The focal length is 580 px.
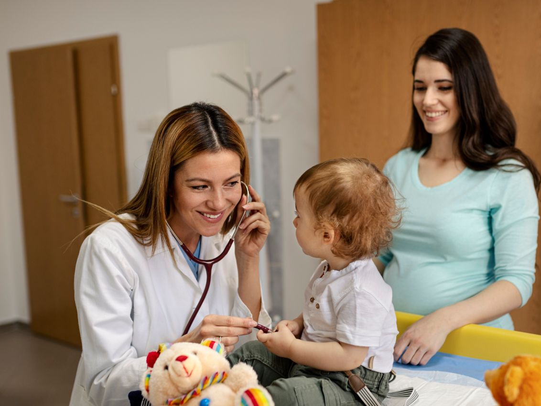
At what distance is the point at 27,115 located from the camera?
4.54m

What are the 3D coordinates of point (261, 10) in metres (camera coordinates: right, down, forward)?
(-0.05, -1.07, 3.25)

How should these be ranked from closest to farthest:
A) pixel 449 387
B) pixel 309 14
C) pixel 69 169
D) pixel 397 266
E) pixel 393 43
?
pixel 449 387 < pixel 397 266 < pixel 393 43 < pixel 309 14 < pixel 69 169

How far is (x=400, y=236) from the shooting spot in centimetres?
159

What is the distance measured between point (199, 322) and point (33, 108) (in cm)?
359

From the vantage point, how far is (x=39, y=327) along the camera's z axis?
473 cm

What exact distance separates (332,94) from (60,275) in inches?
109

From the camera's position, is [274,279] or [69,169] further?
[69,169]

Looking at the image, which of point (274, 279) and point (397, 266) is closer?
point (397, 266)

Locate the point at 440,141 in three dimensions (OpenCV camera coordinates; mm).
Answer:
(478, -173, 1622)

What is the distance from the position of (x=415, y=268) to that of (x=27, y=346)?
3.78 metres

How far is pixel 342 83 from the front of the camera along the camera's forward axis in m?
2.77

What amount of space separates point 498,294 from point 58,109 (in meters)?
3.68

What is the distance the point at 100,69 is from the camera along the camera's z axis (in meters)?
4.07

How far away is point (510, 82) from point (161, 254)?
1.61 m

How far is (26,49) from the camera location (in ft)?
14.7

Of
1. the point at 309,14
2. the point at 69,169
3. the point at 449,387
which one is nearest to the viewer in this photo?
the point at 449,387

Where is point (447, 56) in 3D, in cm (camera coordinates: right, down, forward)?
(46, -38, 151)

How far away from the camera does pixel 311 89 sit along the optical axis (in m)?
3.09

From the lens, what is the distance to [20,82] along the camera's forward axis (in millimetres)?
4546

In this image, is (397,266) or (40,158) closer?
(397,266)

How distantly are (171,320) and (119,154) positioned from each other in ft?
9.34

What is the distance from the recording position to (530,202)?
1459 mm
